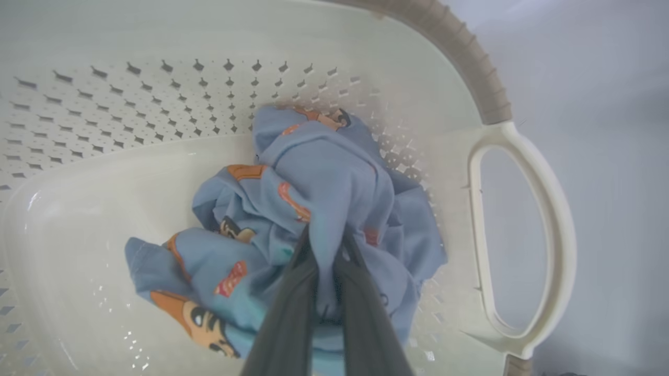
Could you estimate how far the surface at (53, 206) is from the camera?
16.1 cm, roughly.
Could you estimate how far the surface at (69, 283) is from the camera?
17.0 cm, roughly.
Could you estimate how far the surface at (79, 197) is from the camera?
16.8 cm, roughly.
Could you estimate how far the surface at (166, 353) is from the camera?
18.9 cm, roughly.
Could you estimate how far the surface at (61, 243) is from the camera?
16.8 cm, roughly.
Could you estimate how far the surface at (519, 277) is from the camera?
32.8 cm, roughly.
